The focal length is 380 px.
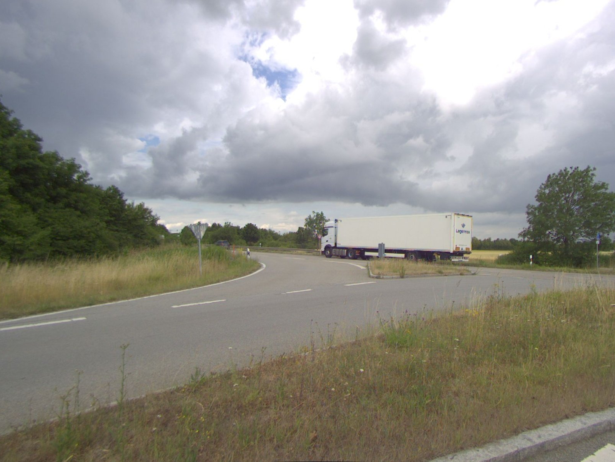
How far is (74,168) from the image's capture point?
27887mm

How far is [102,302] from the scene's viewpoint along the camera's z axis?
939 centimetres

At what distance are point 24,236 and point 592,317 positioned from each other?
24531mm

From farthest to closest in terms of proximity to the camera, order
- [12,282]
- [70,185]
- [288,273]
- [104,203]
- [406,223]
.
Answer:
1. [104,203]
2. [406,223]
3. [70,185]
4. [288,273]
5. [12,282]

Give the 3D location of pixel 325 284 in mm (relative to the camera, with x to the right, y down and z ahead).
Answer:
(602, 1693, 12492)

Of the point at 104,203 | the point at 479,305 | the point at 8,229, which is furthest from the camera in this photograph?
the point at 104,203

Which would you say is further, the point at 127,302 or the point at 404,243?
the point at 404,243

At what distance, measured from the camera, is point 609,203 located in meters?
30.8

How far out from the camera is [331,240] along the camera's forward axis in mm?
39780

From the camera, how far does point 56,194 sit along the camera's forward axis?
85.8 feet

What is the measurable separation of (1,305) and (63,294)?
1614 millimetres

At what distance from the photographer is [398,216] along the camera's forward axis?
32.5m

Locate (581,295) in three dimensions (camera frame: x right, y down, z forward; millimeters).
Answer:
(6233, 1398, 8362)

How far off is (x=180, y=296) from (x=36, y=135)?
21476 mm

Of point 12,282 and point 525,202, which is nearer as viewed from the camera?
point 12,282

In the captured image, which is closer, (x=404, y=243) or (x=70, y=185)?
(x=70, y=185)

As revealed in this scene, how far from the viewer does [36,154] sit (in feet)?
81.2

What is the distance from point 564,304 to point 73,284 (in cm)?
1316

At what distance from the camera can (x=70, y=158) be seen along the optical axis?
28327 mm

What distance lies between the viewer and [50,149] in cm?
2717

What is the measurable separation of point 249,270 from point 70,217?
545 inches

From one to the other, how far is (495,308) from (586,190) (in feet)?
101

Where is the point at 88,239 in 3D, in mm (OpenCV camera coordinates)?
(-14214, 530, 25210)
